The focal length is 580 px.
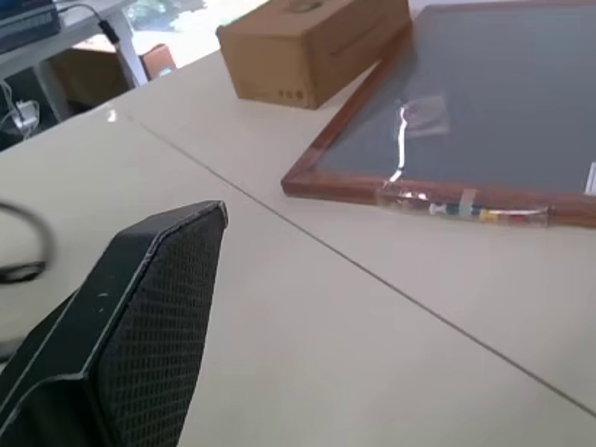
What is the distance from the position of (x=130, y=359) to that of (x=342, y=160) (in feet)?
1.444

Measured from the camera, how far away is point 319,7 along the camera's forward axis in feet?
2.056

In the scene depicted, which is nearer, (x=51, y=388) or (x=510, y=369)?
(x=51, y=388)

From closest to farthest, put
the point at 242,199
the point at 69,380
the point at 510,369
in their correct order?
the point at 69,380, the point at 510,369, the point at 242,199

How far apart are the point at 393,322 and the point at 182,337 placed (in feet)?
0.918

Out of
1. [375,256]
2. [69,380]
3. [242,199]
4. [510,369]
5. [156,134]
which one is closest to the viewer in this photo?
[69,380]

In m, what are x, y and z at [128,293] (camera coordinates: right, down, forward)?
(-0.020, 0.008, 0.069)

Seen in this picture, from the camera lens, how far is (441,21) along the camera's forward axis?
67.7 cm

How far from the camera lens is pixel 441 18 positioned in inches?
27.03

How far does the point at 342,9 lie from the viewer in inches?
23.81

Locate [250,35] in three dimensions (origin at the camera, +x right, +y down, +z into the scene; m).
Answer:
(-0.050, -0.201, 0.608)

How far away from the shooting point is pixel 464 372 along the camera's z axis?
30.5 cm

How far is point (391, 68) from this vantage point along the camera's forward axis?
1.989 ft

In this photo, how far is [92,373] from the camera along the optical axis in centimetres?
6.1

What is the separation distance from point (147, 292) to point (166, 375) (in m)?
0.012

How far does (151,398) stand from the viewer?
7.3 centimetres

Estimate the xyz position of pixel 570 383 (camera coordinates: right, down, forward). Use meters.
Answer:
(0.135, 0.080, 0.279)

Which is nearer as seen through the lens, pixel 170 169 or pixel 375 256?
pixel 375 256

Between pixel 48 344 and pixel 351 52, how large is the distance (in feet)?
2.018

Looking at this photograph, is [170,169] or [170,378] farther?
[170,169]

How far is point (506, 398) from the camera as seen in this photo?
0.285m

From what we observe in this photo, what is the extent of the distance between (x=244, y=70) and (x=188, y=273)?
59.1 centimetres

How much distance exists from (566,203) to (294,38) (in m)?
0.323
